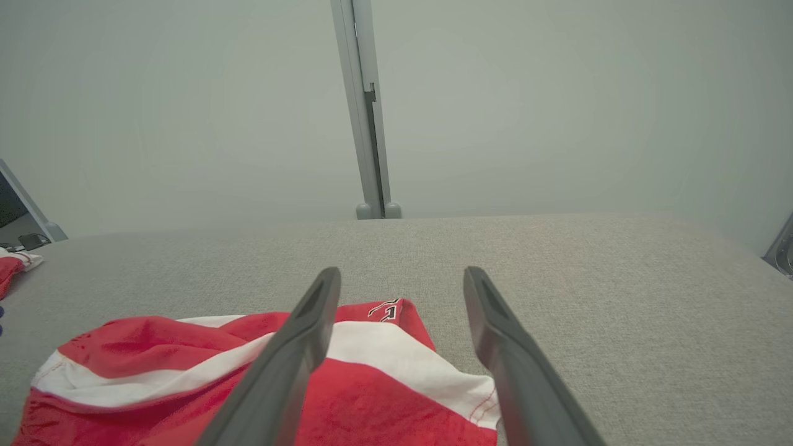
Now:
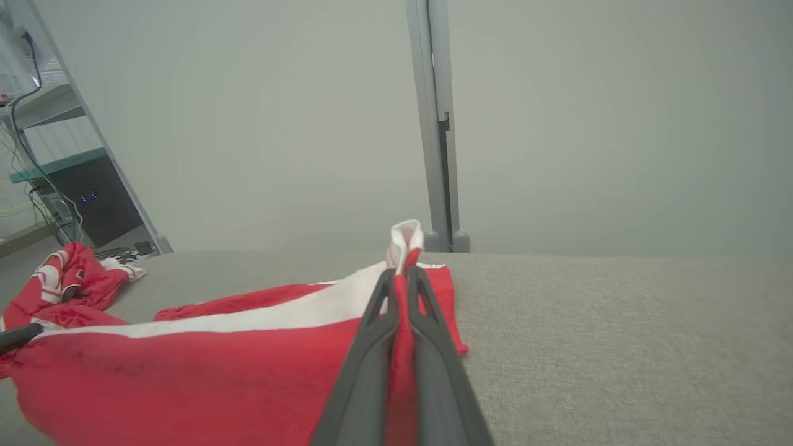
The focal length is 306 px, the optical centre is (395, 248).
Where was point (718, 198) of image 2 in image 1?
[605, 165]
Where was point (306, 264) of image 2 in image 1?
[234, 237]
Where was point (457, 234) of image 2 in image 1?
[389, 205]
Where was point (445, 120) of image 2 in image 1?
[371, 91]
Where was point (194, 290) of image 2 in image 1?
[105, 272]
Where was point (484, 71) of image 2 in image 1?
[406, 43]
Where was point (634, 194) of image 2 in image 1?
[539, 163]
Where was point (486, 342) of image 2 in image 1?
[416, 288]
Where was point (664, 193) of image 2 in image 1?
[563, 161]
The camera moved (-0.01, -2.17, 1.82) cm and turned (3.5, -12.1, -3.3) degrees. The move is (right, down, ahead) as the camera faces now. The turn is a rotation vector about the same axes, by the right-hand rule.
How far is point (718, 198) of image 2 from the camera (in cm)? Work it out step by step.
In image 1: (605, 165)
Lens distortion: too large to triangulate
Depth by eye ≈ 53.3 cm
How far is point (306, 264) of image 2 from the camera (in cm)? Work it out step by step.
In image 1: (234, 237)
Lens distortion: small
With the camera's turn undone = (234, 237) rotated by (-3.5, 12.1, 3.3) degrees = (310, 249)
Disparity in y = 249 − 264 = -15 px
Pixels from centre = 249 − 248 = 1 px
Depth = (focal length × move down − pixels from centre × move ahead) ÷ disparity = (306 × (-2.17) − 1 × 1.82) ÷ (-15) = (-664.02 − 1.82) ÷ (-15) = -665.84 ÷ (-15) = 44.4 cm
